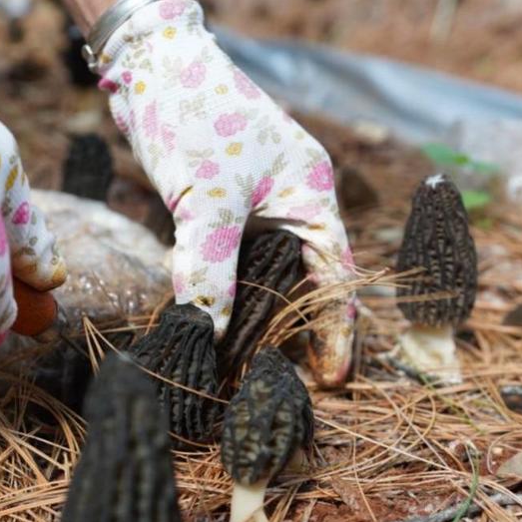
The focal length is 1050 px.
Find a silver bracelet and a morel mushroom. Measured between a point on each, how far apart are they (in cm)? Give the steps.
Silver bracelet: at (128, 9), depth ≈ 45.3 cm
Morel mushroom: at (437, 279), depth ≈ 49.2 cm
Offset in the image plane ≈ 18.6 cm
Depth offset = 49.2 - 45.3 = 3.9 cm
Distance = √(offset in the image plane² + depth offset²) = √(18.6² + 3.9²) = 19.0 cm
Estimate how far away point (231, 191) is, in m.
0.443
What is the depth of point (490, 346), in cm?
53.9
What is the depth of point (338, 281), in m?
0.466
